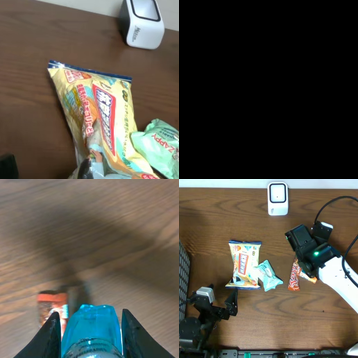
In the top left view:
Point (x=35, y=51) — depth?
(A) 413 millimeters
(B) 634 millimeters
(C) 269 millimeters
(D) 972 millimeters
(A)
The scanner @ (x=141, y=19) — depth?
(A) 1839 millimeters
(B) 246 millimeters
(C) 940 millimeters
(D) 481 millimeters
(D)
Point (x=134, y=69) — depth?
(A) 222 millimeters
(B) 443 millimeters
(B)
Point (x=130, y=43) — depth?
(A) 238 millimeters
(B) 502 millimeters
(B)
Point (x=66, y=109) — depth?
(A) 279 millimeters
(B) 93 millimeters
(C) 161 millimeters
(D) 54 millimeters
(A)
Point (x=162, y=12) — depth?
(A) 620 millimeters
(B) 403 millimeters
(A)
